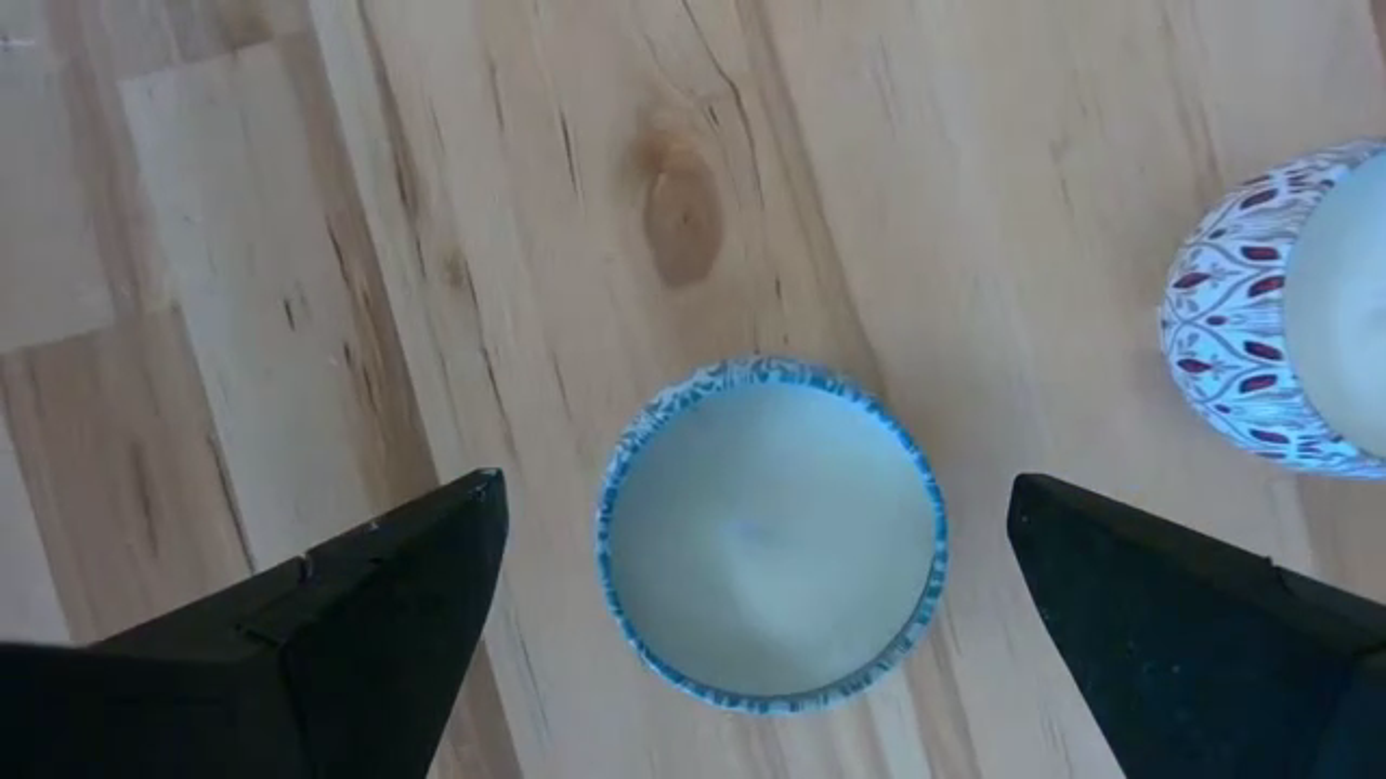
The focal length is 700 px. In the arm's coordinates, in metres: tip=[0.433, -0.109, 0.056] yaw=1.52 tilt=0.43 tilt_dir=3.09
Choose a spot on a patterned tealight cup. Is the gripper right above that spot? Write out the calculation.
Patterned tealight cup: at (772, 529)
Where the gripper would land: (754, 510)
Error right in the image ≈ 0.003 m
Error up in the image ≈ -0.004 m
Image right, in the arm's axes = (cos(yaw), sin(yaw)) = (cos(1.52), sin(1.52)) = (0.051, 0.999)
Image up, in the arm's axes = (-sin(yaw), cos(yaw)) = (-0.999, 0.051)
Move = error right · image right + error up · image up = 0.003 · (0.051, 0.999) + (-0.004) · (-0.999, 0.051) = (0.004, 0.003) m
New position = tip + move = (0.433, -0.109) + (0.004, 0.003) = (0.437, -0.106) m
Distance to move = √(0.004² + 0.003²) = 0.005 m
Lined up (within 0.02 m)? 0.005 < 0.02, so yes
